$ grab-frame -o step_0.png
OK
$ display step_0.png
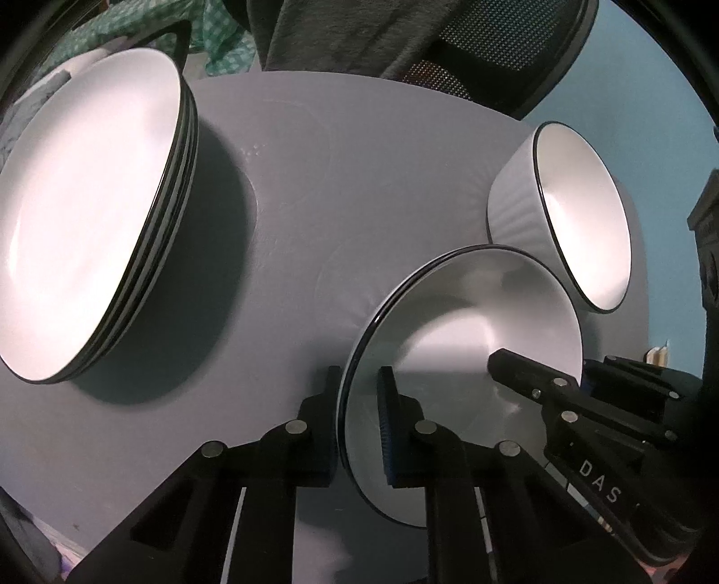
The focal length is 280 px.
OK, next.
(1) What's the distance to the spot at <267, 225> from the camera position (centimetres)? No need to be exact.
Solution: About 11 cm.
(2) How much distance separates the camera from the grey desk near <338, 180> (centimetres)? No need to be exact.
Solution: About 12 cm.
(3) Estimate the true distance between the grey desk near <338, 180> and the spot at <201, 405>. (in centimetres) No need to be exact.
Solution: About 12 cm.
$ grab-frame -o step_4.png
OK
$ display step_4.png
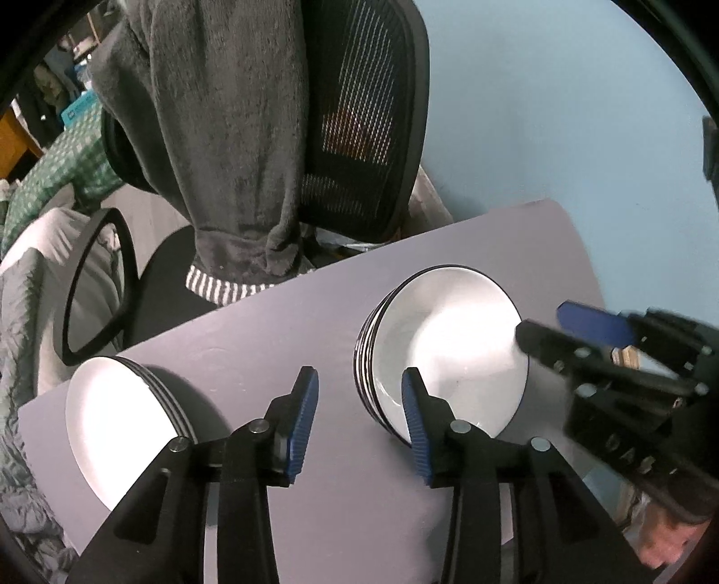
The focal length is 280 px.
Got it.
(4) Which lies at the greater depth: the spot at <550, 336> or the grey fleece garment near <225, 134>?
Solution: The grey fleece garment near <225, 134>.
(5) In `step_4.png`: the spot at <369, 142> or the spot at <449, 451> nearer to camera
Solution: The spot at <449, 451>.
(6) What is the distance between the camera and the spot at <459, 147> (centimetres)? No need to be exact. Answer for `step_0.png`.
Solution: About 14 cm.
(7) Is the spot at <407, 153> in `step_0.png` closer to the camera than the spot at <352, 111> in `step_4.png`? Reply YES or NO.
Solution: YES.
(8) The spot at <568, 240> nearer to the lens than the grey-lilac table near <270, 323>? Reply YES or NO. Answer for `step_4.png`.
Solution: NO.
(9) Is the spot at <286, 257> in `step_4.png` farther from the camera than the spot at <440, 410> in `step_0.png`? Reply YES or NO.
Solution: YES.
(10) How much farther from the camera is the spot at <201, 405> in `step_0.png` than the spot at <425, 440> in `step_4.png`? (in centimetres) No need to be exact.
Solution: 3 cm.
